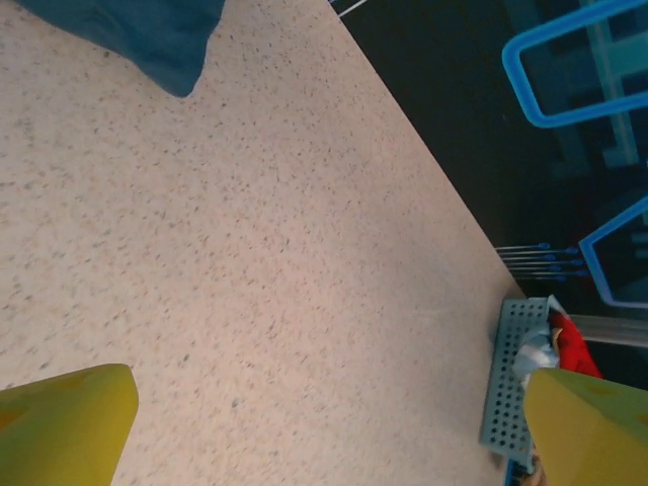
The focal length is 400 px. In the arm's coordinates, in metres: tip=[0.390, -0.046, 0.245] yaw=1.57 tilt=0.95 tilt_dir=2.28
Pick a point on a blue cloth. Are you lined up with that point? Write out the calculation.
Blue cloth: at (160, 34)
Spot straight below the gripper: (68, 315)
Offset right in the image ≈ 0.036 m
Offset up in the image ≈ 0.192 m
Image right, in the arm's axes = (cos(yaw), sin(yaw)) = (cos(1.57), sin(1.57)) = (0.001, 1.000)
Image up, in the arm's axes = (-sin(yaw), cos(yaw)) = (-1.000, 0.001)
Move = offset right * image right + offset up * image up = 0.036 * (0.001, 1.000) + 0.192 * (-1.000, 0.001) = (-0.192, 0.036) m
Goal = tip + move = (0.390, -0.046) + (-0.192, 0.036) = (0.198, -0.010) m
Length of the move = sqrt((-0.192)^2 + 0.036^2) = 0.195 m
Lined up (within 0.02 m)? 0.195 >= 0.02, so no
